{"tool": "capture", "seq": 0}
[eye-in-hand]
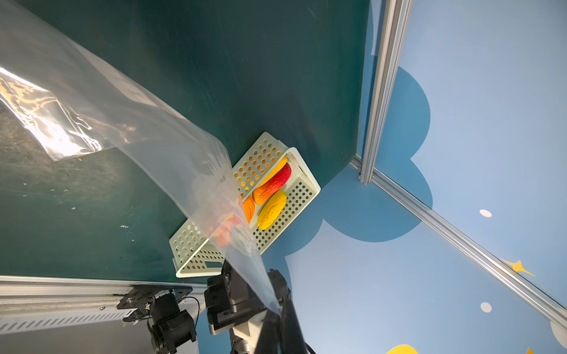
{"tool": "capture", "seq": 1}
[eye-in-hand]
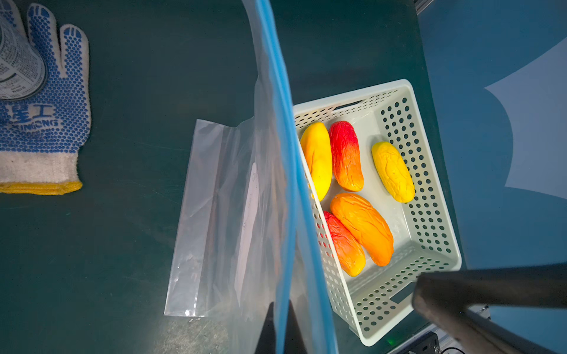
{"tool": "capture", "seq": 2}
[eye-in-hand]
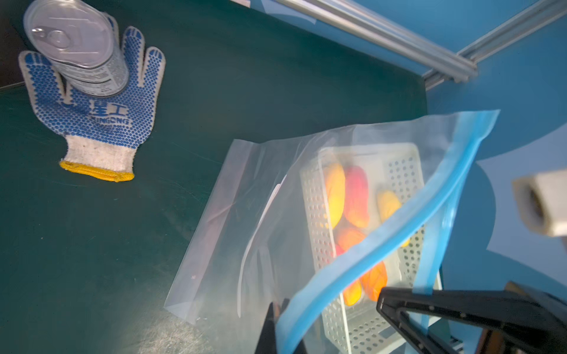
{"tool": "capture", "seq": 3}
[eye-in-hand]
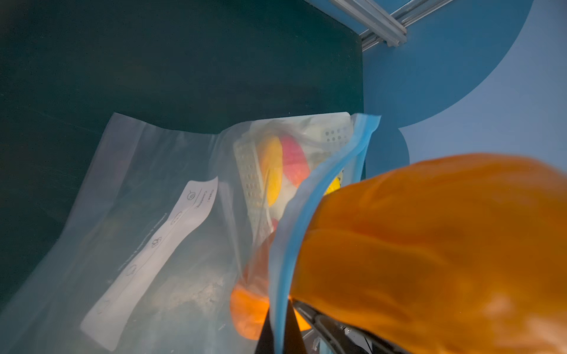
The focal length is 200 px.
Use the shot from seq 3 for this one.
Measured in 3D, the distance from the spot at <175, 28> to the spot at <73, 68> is 0.133 metres.
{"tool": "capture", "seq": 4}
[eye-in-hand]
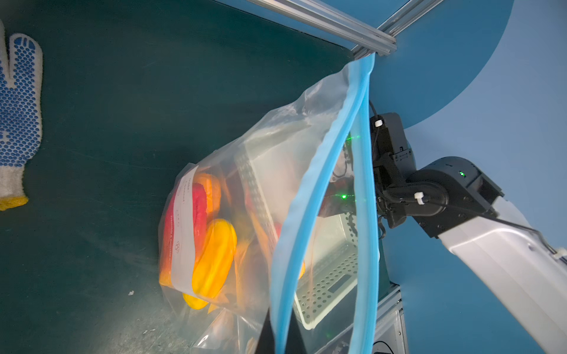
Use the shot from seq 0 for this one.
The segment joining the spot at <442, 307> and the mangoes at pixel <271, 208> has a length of 0.576 metres.
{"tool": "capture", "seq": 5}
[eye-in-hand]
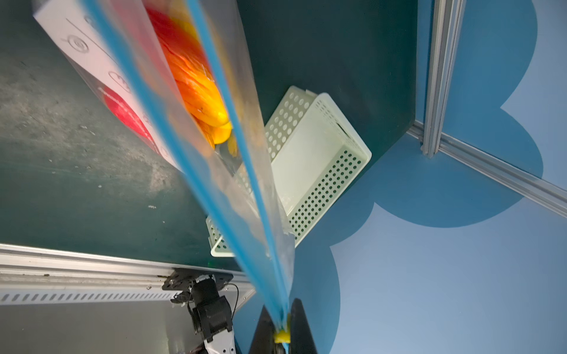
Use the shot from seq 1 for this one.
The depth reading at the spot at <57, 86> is 0.238 metres.
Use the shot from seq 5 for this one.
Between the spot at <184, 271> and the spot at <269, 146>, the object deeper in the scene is the spot at <184, 271>.
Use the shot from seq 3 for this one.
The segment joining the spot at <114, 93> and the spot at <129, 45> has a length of 0.060 metres.
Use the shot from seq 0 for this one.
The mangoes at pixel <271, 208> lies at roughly 0.547 metres from the camera.
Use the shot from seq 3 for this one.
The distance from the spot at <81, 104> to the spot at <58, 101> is 0.018 metres.
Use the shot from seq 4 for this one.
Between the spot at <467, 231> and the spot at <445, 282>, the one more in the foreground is the spot at <467, 231>.
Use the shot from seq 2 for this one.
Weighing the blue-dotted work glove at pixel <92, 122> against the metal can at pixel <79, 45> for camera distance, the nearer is the metal can.
